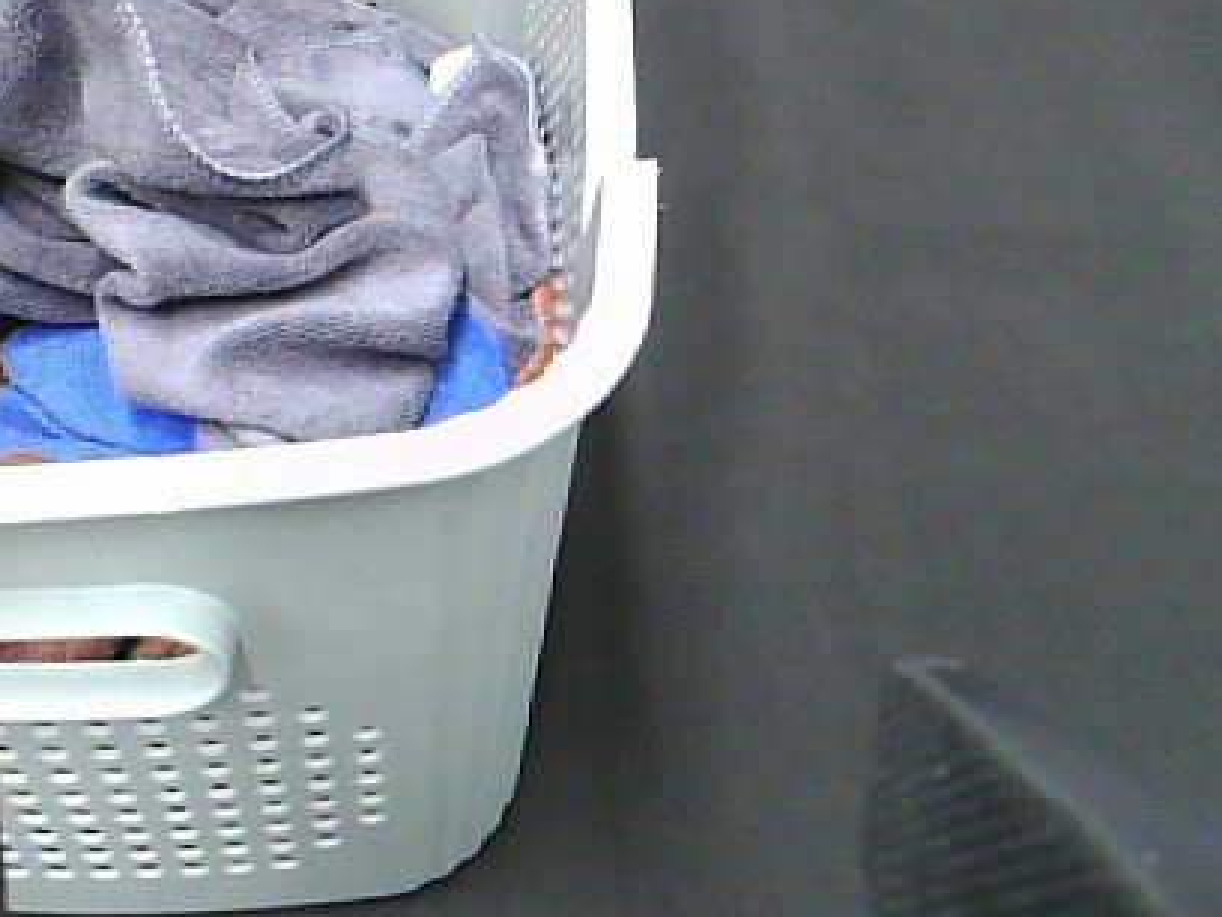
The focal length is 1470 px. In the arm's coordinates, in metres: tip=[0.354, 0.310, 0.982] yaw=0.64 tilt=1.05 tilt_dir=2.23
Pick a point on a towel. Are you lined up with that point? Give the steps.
Towel: pixel (219, 195)
Spot straight below the gripper: below the picture
Error right in the picture ≈ -0.052 m
Error up in the picture ≈ 0.233 m
Picture right, in the arm's axes = (cos(yaw), sin(yaw)) = (cos(0.64), sin(0.64)) = (0.802, 0.597)
Picture up, in the arm's axes = (-sin(yaw), cos(yaw)) = (-0.597, 0.802)
Move = error right * picture right + error up * picture up = -0.052 * (0.802, 0.597) + 0.233 * (-0.597, 0.802) = (-0.181, 0.156) m
Target = tip + move = (0.354, 0.310) + (-0.181, 0.156) = (0.173, 0.466) m
Distance to move = sqrt((-0.181)^2 + 0.156^2) = 0.239 m
Lined up (within 0.02 m)? 0.239 >= 0.02, so no
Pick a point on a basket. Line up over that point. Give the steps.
Basket: pixel (368, 613)
Spot straight below the gripper: below the picture
Error right in the picture ≈ -0.008 m
Error up in the picture ≈ 0.081 m
Picture right, in the arm's axes = (cos(yaw), sin(yaw)) = (cos(0.64), sin(0.64)) = (0.802, 0.597)
Picture up, in the arm's axes = (-sin(yaw), cos(yaw)) = (-0.597, 0.802)
Move = error right * picture right + error up * picture up = -0.008 * (0.802, 0.597) + 0.081 * (-0.597, 0.802) = (-0.055, 0.060) m
Target = tip + move = (0.354, 0.310) + (-0.055, 0.060) = (0.299, 0.370) m
Distance to move = sqrt((-0.055)^2 + 0.060^2) = 0.081 m
Lined up before the move (within 0.02 m)? 0.081 >= 0.02, so no
